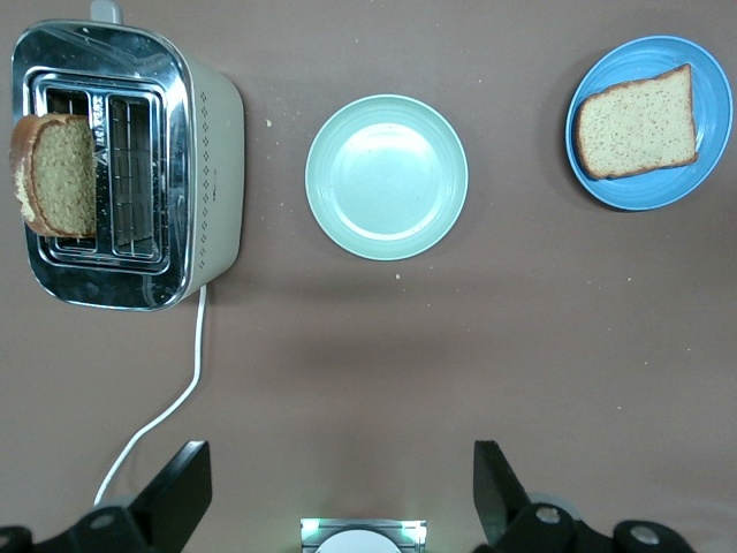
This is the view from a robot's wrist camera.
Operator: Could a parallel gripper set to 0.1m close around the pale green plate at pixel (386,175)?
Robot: nope
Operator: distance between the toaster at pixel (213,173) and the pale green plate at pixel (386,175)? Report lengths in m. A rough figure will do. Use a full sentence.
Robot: The pale green plate at pixel (386,175) lies at a distance from the toaster at pixel (213,173) of about 0.21m.
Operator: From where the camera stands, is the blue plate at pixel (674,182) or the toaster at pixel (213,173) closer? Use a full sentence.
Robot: Of the toaster at pixel (213,173) and the blue plate at pixel (674,182), the one nearer the lens is the toaster.
